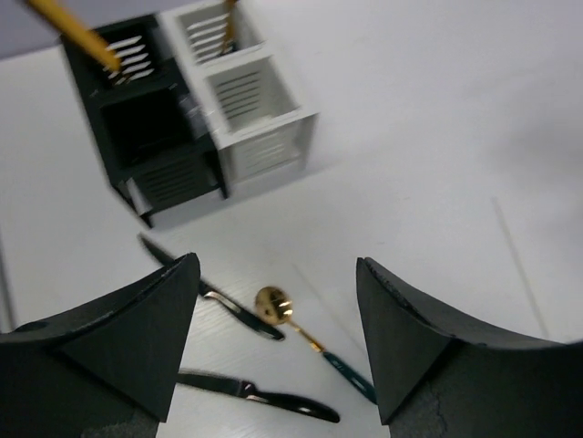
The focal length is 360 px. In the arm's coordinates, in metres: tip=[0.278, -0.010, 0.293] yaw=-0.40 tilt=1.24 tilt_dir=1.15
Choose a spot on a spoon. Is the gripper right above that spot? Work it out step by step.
Spoon: pixel (274, 309)
Where the gripper would land: (271, 320)
Offset right in the picture ≈ 0.003 m
Offset up in the picture ≈ 0.011 m
Picture right, in the arm's axes = (cos(yaw), sin(yaw)) = (cos(-0.40), sin(-0.40)) = (0.921, -0.389)
Picture up, in the arm's axes = (-sin(yaw), cos(yaw)) = (0.389, 0.921)
Move = offset right × picture right + offset up × picture up = 0.003 × (0.921, -0.389) + 0.011 × (0.389, 0.921) = (0.007, 0.009) m
Target = tip + move = (0.278, -0.010) + (0.007, 0.009) = (0.285, -0.001) m
Length of the move = √(0.007² + 0.009²) = 0.011 m
Lined up (within 0.02 m)? 0.011 < 0.02, so yes
